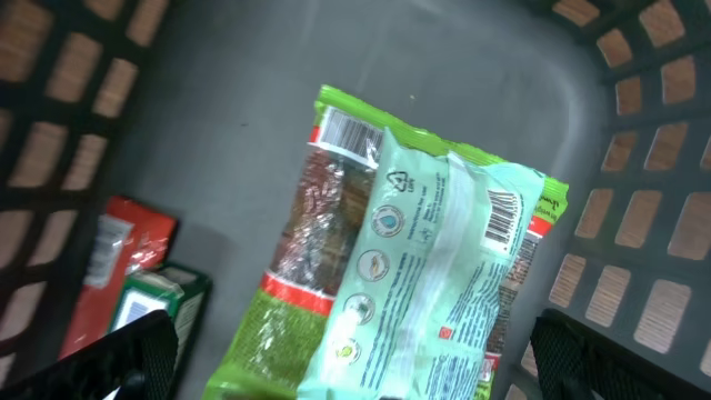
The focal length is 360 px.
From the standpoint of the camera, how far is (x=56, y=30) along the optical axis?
136 millimetres

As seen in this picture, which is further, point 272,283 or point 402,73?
point 402,73

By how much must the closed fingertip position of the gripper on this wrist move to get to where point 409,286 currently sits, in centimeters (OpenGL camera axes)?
(2.4, -0.3, -6.1)

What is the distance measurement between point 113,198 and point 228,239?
0.195 feet

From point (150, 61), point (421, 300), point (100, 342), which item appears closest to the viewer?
point (100, 342)

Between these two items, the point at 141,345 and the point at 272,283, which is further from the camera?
the point at 272,283

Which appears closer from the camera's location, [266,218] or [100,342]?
[100,342]

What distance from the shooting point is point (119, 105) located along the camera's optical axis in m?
0.176

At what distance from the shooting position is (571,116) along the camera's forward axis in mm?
202

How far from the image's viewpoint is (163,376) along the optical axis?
8.9cm

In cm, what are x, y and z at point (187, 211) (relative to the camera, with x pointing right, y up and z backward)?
(-8.8, -0.5, -18.8)

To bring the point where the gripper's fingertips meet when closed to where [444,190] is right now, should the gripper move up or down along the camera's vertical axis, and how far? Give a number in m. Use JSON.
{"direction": "up", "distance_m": 0.038}

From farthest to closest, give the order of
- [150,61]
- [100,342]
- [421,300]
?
[150,61] → [421,300] → [100,342]

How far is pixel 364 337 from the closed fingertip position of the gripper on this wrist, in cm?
6.4

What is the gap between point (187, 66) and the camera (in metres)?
0.187

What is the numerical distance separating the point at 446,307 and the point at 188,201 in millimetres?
139

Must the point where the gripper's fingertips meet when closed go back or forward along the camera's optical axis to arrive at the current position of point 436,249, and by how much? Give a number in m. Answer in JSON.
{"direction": "forward", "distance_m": 0.061}

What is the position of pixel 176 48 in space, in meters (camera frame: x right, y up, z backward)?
(-0.093, 0.079, -0.186)

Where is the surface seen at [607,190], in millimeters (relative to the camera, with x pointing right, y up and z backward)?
(126, 5, -180)

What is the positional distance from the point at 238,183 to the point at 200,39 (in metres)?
0.078

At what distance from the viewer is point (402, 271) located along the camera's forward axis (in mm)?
156

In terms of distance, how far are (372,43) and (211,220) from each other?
12.8 cm

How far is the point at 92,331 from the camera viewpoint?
175 millimetres

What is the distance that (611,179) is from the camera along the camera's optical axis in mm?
180

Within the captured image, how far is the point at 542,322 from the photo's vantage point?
91 mm

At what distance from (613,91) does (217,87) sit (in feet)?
0.691

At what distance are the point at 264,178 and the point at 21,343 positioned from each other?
0.135m
